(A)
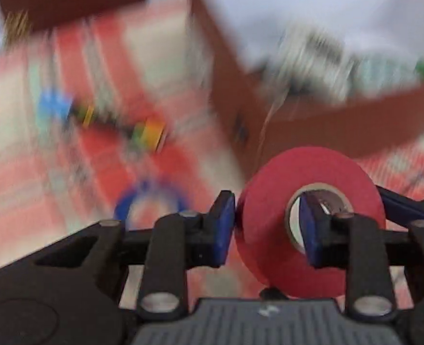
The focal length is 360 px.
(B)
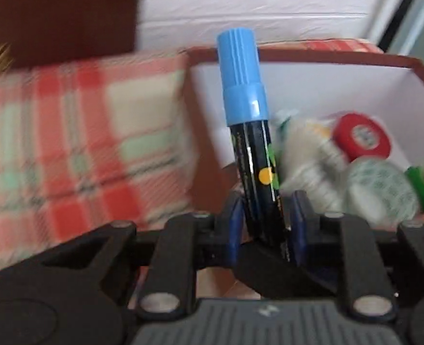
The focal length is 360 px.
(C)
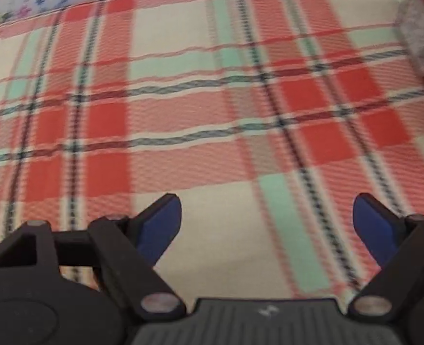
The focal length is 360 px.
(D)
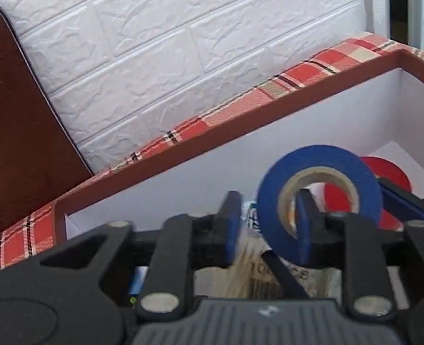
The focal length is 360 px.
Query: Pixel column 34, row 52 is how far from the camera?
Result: approximately 0.341 m
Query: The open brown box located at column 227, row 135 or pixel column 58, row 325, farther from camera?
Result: the open brown box located at column 227, row 135
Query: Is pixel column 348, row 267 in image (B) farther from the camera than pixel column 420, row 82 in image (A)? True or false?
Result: false
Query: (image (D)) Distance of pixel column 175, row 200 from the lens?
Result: approximately 0.263 m
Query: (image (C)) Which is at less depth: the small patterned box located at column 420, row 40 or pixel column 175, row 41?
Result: the small patterned box located at column 420, row 40
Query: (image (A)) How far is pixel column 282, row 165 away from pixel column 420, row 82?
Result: approximately 0.153 m
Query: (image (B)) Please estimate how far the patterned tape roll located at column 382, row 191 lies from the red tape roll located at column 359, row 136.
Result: approximately 0.078 m
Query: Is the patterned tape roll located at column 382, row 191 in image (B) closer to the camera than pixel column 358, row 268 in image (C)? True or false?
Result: false
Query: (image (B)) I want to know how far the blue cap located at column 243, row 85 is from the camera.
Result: approximately 0.135 m
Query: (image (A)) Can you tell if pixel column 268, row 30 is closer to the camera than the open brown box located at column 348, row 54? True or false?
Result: false
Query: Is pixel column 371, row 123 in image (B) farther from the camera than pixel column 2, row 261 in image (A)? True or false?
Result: true
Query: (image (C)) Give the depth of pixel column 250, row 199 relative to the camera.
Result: approximately 0.227 m
